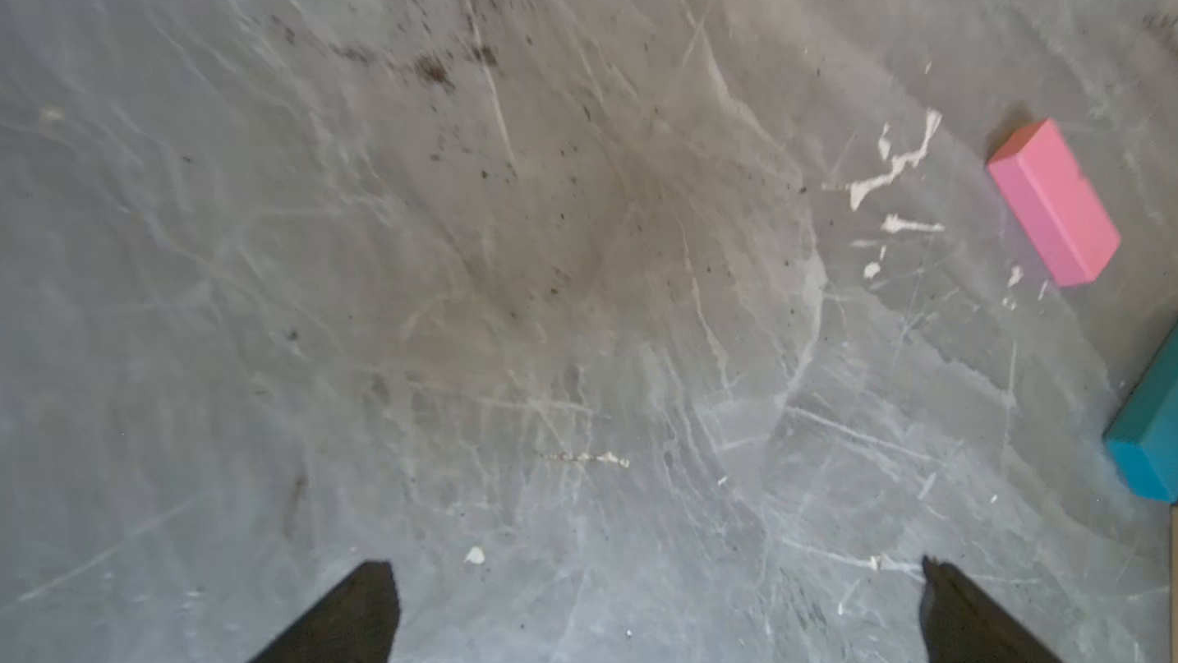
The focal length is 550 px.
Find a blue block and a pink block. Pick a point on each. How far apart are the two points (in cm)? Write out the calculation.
Blue block: pixel (1161, 432), depth: about 22.8 cm
Pink block: pixel (1034, 168), depth: about 22.0 cm
Difference in the image plane: about 11.6 cm
Depth difference = 22.8 - 22.0 = 0.8 cm
Straight-line distance = sqrt(difference in the image plane^2 + depth difference^2) = sqrt(11.6^2 + 0.8^2) = 11.6 cm
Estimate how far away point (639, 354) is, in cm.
16.8
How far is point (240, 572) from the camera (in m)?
0.128
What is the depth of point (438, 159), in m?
0.154
